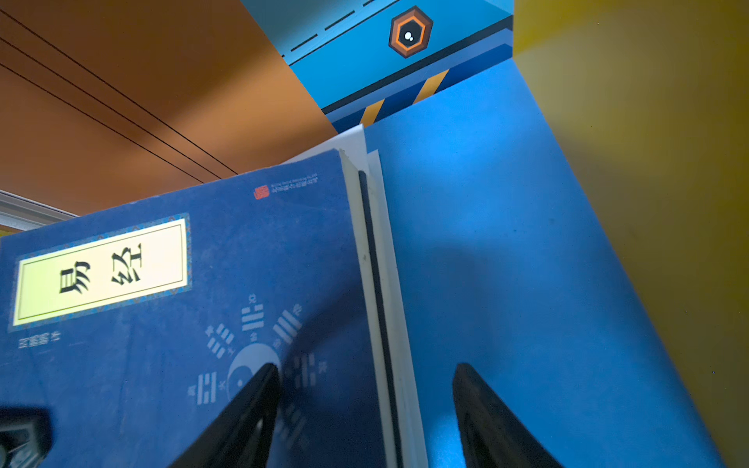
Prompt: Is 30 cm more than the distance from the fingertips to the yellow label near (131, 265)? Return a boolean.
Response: true

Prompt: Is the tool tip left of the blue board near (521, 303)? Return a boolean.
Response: true

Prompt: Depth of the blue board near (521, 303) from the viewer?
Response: Maybe 12 cm.

